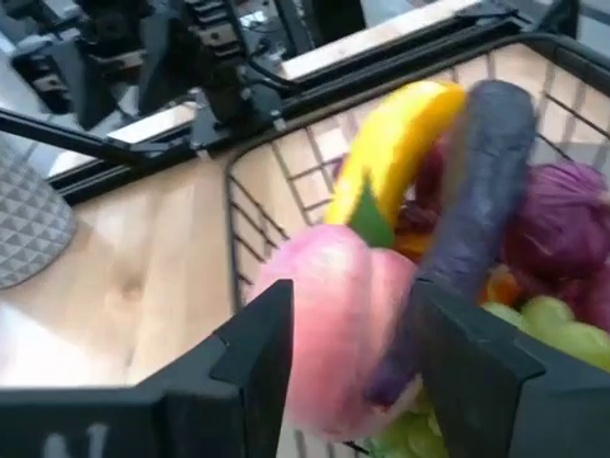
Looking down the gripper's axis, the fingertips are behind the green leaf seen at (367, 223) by 63 millimetres.
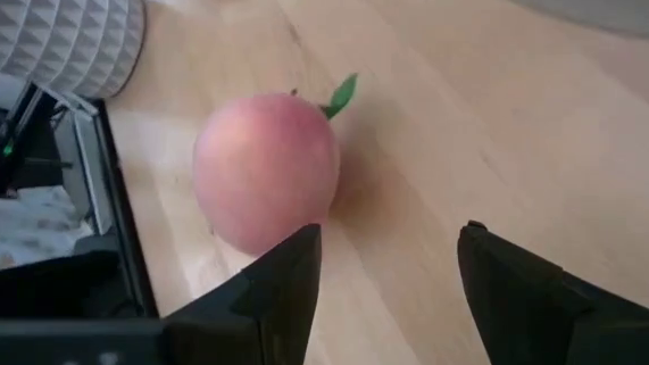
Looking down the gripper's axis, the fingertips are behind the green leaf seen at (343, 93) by 129 millimetres.
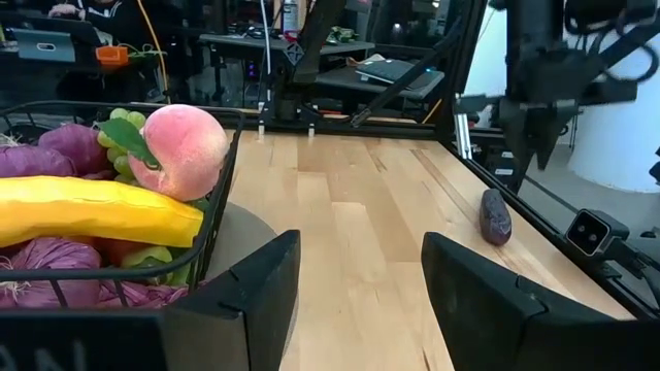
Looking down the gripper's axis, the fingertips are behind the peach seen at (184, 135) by 157 millimetres.
